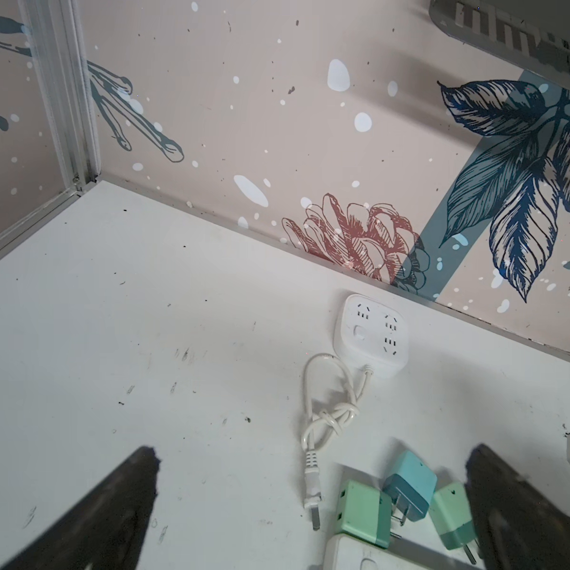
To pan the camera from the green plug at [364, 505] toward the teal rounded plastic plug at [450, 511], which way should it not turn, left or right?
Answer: left
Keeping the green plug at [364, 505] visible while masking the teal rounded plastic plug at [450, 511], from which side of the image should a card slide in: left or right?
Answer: right
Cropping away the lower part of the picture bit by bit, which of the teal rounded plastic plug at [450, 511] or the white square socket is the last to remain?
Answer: the white square socket
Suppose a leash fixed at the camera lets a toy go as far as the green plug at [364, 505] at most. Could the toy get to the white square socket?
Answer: no
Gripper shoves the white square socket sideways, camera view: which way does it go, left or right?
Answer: right
